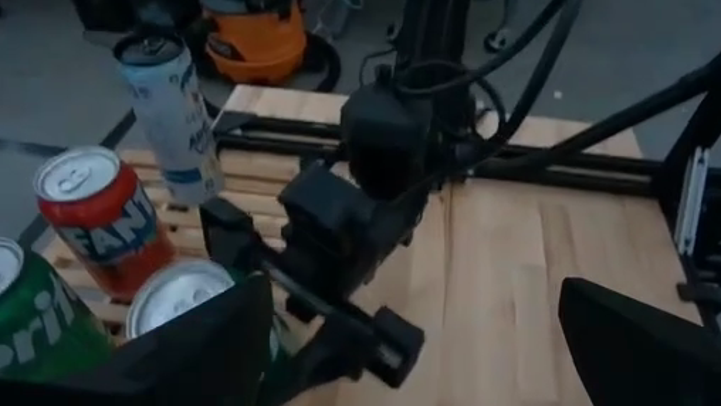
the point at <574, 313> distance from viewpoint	9.8 cm
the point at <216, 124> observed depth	80.6 cm
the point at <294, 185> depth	28.9 cm
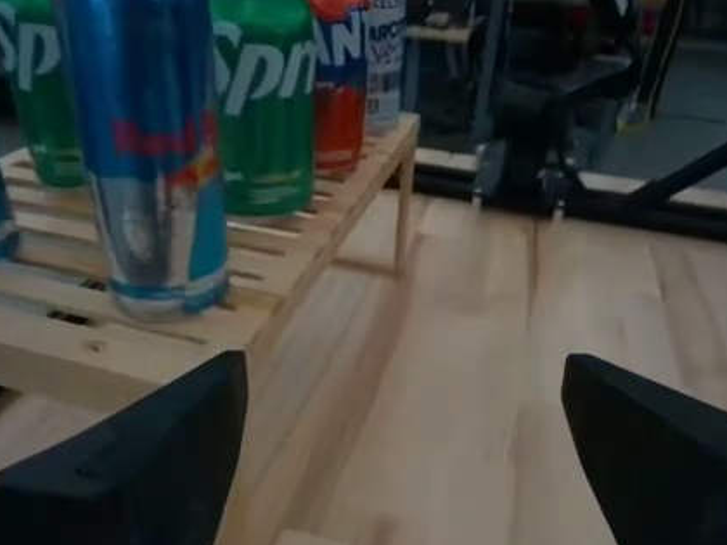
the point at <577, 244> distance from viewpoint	68.5 cm
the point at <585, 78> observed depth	73.3 cm
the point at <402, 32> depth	45.1 cm
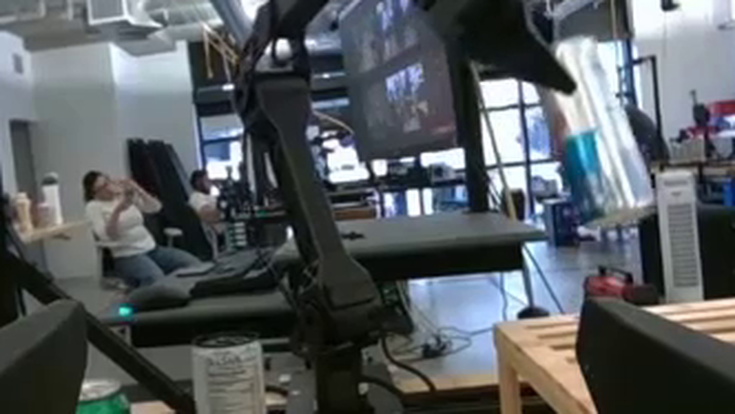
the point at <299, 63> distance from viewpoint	80.4 cm
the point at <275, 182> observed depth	80.6 cm
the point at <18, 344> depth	8.4 cm
